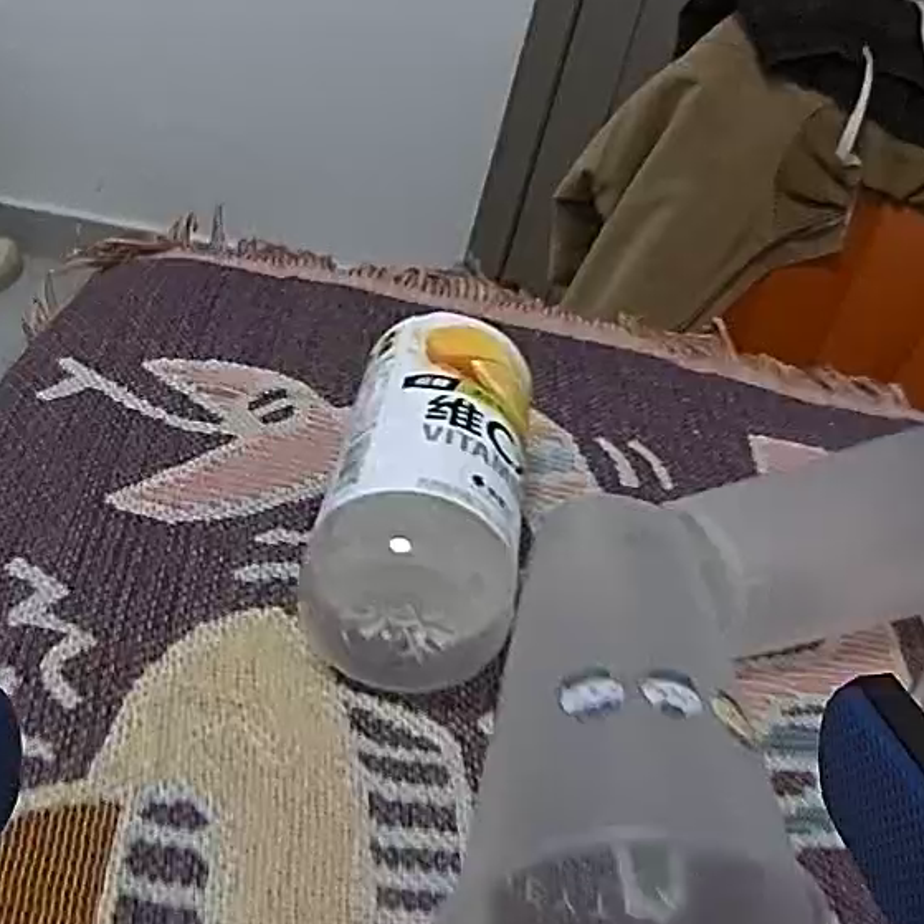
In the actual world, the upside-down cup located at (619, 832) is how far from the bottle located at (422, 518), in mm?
Approximately 118 millimetres

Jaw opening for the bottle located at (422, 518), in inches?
Approximately 2.3 inches

